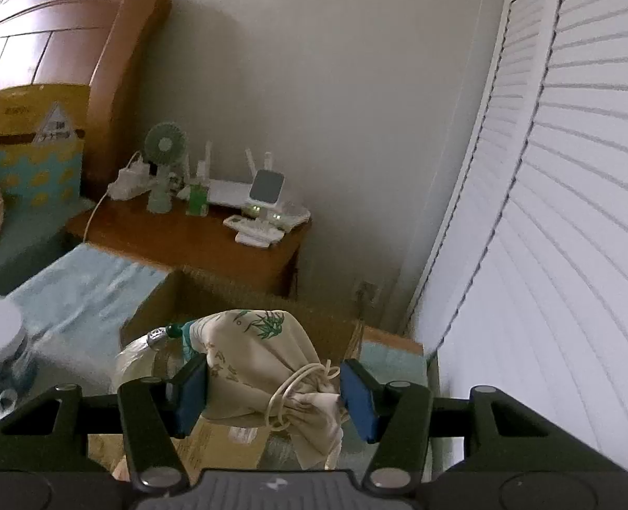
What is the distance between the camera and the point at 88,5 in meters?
0.808

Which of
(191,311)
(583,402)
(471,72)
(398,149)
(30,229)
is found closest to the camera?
(583,402)

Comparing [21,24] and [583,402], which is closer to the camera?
[583,402]

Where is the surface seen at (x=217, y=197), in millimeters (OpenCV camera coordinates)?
(-235, -144, 931)

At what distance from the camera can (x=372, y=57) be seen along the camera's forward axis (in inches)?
34.05

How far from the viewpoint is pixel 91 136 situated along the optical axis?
83.8cm

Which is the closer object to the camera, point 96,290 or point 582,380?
point 582,380

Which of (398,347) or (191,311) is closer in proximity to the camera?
(191,311)

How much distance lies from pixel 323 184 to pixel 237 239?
311 mm

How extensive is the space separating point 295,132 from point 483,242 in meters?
0.634

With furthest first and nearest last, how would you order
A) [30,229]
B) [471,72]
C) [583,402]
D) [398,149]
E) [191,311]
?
[398,149] → [471,72] → [30,229] → [191,311] → [583,402]

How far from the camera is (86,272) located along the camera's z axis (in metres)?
0.501

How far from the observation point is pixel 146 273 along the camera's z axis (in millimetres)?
537

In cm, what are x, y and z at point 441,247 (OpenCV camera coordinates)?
(31.6, -2.0, 93.1)

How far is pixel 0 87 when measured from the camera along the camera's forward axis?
2.877 ft

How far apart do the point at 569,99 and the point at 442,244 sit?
0.637 metres

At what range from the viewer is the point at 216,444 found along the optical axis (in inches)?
10.23

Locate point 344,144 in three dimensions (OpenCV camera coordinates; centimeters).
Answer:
(8.0, -28.2, 96.2)

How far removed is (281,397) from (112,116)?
3.082 ft

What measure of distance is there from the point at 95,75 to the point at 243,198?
0.520 m

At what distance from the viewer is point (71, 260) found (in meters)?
0.516

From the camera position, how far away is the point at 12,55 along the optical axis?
2.821ft

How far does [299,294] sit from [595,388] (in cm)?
100.7
